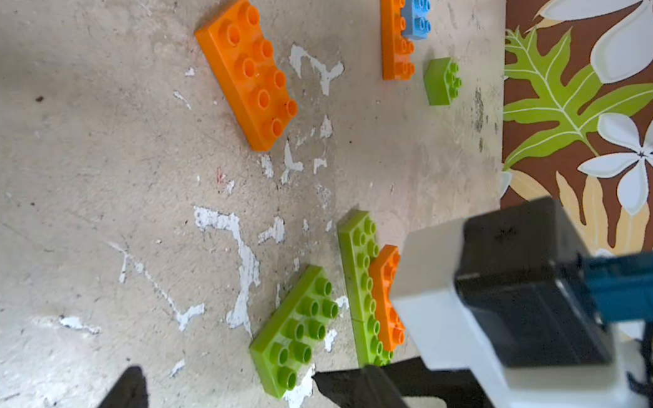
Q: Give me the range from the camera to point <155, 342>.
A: 16.6 cm
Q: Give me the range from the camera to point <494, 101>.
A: 67.4 cm
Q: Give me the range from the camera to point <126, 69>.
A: 14.3 cm
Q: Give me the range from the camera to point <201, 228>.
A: 18.2 cm
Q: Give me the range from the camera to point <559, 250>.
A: 11.2 cm
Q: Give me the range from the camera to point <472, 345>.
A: 12.7 cm
